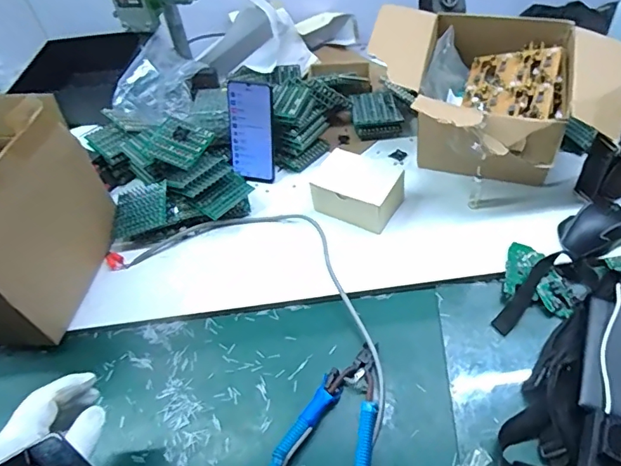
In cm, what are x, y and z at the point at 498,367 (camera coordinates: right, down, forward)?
(23.4, 16.7, 58.9)

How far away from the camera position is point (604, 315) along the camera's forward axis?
1.871 ft

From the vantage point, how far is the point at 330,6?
1.152 metres

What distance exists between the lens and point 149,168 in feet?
2.532

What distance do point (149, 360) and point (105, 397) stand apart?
6.4 centimetres

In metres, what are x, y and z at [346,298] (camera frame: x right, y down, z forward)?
(0.051, 0.088, 0.662)

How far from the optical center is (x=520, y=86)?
69.2 centimetres

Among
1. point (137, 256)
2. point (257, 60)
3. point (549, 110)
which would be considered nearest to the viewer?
point (549, 110)

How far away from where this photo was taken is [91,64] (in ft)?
3.414

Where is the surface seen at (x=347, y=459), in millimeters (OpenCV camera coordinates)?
(44, 258, 559)

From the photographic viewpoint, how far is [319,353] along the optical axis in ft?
2.067

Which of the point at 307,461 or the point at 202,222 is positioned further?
the point at 202,222

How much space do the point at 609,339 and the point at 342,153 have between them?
1.488 ft

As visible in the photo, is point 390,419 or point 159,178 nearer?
point 390,419

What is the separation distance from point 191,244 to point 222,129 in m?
0.196

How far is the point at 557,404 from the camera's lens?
527 mm

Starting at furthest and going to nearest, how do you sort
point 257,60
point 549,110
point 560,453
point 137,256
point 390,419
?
point 257,60 → point 137,256 → point 549,110 → point 390,419 → point 560,453

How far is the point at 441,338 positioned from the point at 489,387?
8.4 centimetres

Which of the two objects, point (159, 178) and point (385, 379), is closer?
point (385, 379)

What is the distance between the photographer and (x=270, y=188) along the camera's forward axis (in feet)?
2.684

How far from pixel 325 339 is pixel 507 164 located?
401 mm

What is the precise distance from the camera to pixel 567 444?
19.86 inches

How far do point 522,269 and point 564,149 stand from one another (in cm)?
27.6
